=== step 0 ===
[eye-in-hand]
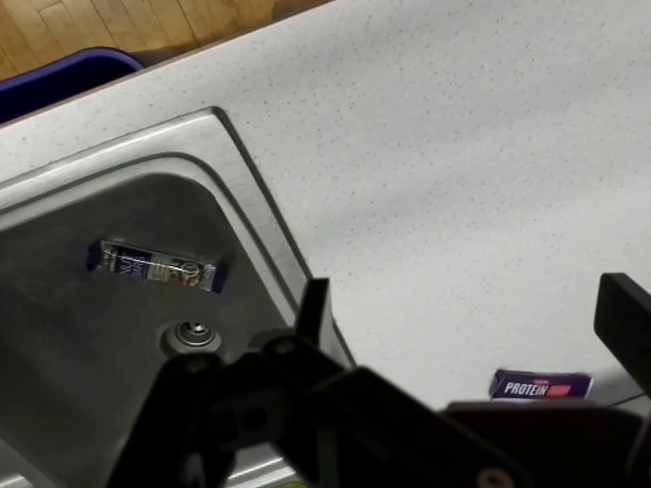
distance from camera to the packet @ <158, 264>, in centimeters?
63.3 cm
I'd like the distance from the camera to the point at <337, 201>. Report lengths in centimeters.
48.9 cm
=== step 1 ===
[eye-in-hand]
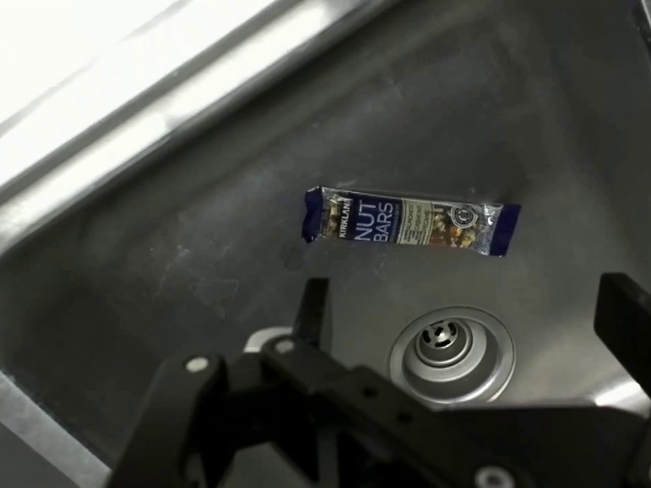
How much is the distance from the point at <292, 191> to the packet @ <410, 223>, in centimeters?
9.0 cm
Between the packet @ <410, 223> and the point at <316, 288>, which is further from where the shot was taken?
the packet @ <410, 223>
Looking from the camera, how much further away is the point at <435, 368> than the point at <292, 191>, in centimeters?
9.8 cm
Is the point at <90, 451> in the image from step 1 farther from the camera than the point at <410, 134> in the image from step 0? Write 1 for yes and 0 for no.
0
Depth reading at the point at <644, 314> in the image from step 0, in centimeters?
12.4 cm
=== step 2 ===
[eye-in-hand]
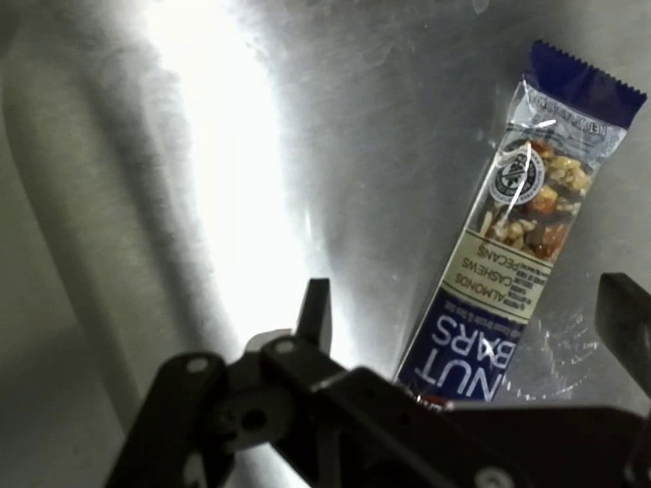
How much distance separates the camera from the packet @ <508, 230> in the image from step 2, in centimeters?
16.6 cm
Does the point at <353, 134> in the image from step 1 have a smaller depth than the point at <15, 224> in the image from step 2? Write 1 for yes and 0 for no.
0
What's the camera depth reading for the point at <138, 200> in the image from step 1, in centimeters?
36.3 cm
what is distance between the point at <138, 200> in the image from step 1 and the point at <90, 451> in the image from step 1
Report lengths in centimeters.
16.4 cm
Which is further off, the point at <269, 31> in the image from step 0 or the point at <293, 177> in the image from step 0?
the point at <293, 177> in the image from step 0
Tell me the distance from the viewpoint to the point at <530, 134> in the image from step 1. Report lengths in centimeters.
35.4 cm
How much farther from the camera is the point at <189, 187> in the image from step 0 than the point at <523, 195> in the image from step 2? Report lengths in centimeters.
44.0 cm
